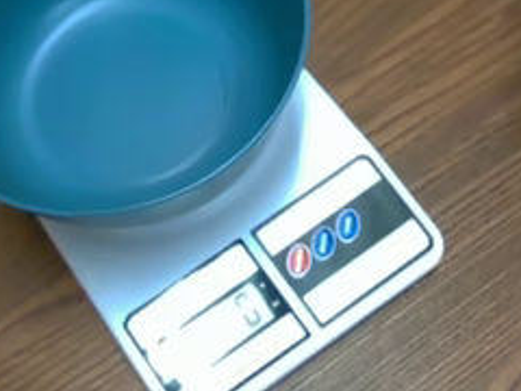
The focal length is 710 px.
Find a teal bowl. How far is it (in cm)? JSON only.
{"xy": [107, 40], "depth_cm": 35.3}
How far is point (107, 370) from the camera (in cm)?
33.9
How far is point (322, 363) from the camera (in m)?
0.33
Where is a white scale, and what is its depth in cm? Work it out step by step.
Pixel: (231, 287)
Edges: (114, 333), (381, 154)
Apparent size = √((381 − 114)² + (333 − 154)²) = 321 px
Real size ≈ 15.2 cm
Distance from the camera = focal length × real size ÷ apparent size = 710 × 15.2 ÷ 321 = 33.6 cm
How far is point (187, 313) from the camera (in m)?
0.32
